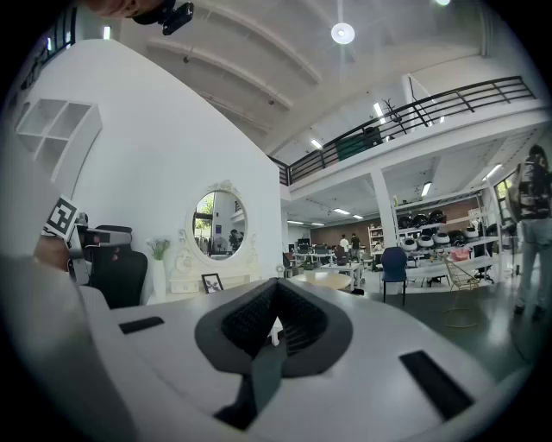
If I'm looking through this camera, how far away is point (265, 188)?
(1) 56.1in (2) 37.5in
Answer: 1
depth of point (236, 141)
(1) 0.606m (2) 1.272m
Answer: 2
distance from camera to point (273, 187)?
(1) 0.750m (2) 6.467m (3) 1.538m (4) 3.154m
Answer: 3
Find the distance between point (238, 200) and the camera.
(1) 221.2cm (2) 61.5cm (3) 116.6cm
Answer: 3
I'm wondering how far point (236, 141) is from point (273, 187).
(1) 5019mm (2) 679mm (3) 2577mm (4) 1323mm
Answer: 2
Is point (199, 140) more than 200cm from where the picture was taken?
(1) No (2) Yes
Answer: 1
